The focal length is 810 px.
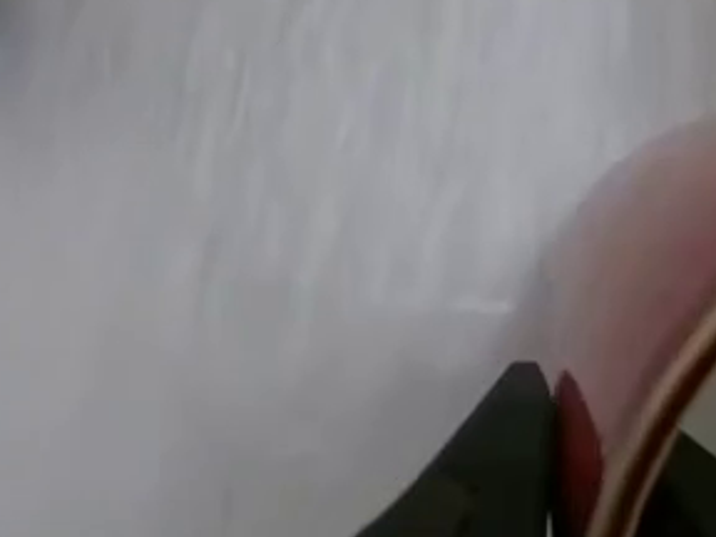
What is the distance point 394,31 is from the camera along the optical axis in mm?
204

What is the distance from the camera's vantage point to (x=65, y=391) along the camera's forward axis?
7.63 inches

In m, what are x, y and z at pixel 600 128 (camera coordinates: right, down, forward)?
(0.061, -0.035, 0.195)

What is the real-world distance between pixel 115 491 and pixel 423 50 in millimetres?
126

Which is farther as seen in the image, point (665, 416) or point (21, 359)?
point (21, 359)

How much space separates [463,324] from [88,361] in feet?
0.28

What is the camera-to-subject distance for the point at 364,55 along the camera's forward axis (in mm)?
203

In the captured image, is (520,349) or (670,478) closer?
(670,478)

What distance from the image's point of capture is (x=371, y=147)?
19.8cm

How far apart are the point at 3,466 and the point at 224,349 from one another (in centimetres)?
5.4

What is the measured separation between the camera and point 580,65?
19.8cm

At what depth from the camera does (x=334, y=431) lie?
18.7 cm

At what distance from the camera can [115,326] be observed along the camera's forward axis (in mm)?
196

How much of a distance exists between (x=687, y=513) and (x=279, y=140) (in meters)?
0.15

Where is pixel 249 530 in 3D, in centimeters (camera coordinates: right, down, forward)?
(-2.3, 5.8, 18.4)

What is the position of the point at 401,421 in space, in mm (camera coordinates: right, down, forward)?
(11, 35, 186)

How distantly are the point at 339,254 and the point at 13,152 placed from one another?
82mm

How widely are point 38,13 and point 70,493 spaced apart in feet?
0.38

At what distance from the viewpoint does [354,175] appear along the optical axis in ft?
0.65

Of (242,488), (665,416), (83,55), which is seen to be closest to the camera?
(665,416)

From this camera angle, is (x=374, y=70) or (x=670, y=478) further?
(x=374, y=70)

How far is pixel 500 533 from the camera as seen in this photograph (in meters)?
0.06

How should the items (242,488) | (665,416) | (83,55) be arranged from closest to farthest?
1. (665,416)
2. (242,488)
3. (83,55)
